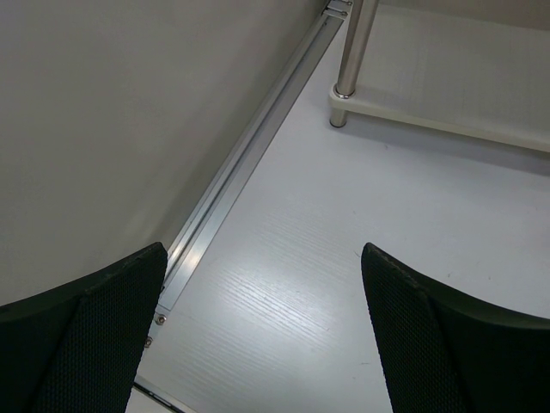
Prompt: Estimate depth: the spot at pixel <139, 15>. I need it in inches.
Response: 10.7 inches.

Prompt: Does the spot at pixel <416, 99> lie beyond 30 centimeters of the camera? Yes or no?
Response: Yes.

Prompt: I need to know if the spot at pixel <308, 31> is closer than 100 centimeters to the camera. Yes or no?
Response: Yes.

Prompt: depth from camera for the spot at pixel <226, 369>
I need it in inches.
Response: 15.0 inches.

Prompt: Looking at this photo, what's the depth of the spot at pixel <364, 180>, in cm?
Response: 46.9 centimeters.

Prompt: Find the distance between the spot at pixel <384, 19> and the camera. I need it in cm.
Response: 50.0 centimeters.

